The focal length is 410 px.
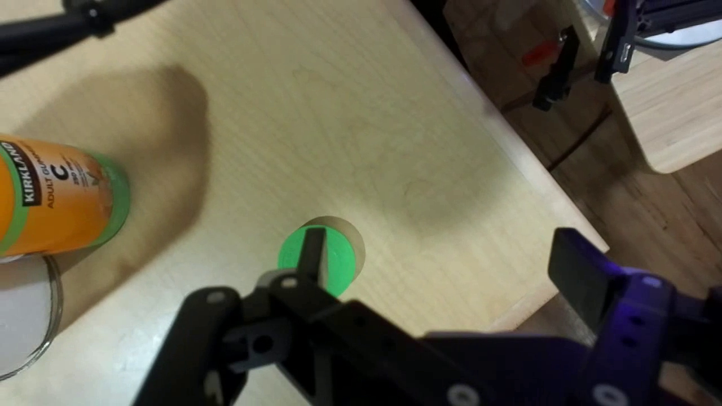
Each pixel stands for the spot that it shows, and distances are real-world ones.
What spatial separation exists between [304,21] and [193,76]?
11.8 cm

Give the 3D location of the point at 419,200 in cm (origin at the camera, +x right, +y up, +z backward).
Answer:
(5.3, 0.4, -39.5)

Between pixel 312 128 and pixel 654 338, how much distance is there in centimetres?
34.0

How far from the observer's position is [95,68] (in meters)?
0.389

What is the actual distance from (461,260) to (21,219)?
1.132 feet

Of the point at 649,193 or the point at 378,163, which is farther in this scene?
the point at 649,193

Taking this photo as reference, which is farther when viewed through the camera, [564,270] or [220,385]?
[564,270]

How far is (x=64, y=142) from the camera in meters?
0.389

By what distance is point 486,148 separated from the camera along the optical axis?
1.300 feet

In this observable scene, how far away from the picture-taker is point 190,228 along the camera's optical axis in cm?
39.1

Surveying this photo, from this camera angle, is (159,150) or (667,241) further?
(667,241)

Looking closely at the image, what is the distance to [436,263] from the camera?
396mm

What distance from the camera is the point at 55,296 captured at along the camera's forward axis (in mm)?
382

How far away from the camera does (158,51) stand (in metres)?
0.390

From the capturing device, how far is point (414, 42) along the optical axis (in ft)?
1.293

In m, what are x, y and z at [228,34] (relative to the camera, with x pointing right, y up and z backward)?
(-0.128, 0.162, -0.391)

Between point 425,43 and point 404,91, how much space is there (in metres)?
0.050

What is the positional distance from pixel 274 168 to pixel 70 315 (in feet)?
0.777

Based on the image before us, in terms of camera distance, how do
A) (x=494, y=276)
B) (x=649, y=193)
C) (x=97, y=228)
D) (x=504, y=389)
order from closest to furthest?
(x=504, y=389) → (x=97, y=228) → (x=494, y=276) → (x=649, y=193)

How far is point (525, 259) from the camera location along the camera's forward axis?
397 millimetres

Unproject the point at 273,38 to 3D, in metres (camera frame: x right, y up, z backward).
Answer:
(-0.085, 0.158, -0.392)

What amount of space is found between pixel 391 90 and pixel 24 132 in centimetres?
34.7

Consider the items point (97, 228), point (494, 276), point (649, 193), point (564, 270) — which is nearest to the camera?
point (564, 270)
